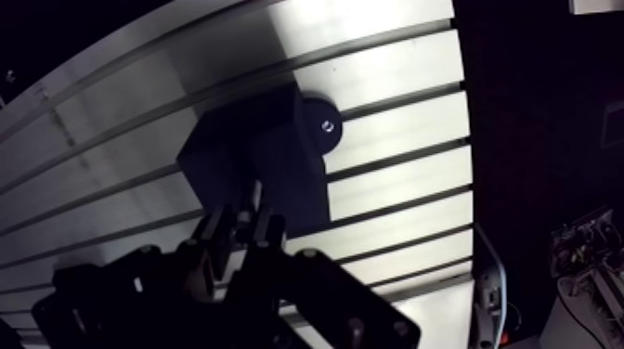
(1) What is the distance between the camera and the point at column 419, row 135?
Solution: 27.3 cm
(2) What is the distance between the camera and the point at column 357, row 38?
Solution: 23.5 cm
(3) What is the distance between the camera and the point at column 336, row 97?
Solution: 25.4 cm
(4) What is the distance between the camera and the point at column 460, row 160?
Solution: 28.7 cm
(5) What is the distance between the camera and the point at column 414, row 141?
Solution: 27.6 cm
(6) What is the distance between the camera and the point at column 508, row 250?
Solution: 174.6 cm
